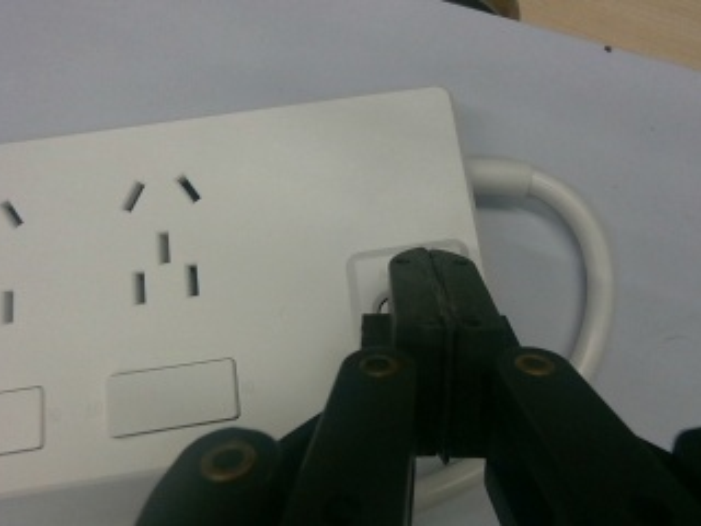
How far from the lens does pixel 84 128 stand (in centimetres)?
15.6

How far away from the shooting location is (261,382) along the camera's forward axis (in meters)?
0.110

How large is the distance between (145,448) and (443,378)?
0.238 feet

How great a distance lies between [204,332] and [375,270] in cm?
4.2

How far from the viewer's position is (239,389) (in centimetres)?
11.1

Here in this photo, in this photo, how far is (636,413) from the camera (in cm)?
12.4

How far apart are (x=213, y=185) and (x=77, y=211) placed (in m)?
0.034

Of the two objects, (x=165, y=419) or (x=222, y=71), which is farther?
(x=222, y=71)

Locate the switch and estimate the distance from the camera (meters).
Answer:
(377,281), 0.112 meters

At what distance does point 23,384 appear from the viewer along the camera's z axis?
0.377ft

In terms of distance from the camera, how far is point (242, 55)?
157 millimetres

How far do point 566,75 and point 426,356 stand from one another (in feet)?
0.380

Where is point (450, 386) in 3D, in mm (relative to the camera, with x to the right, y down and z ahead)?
(16, 20, 77)

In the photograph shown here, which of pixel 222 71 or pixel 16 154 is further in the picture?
pixel 222 71

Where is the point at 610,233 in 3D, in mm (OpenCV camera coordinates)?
(76, -9, 134)

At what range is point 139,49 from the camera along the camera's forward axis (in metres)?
0.160

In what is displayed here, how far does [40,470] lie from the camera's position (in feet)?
0.363
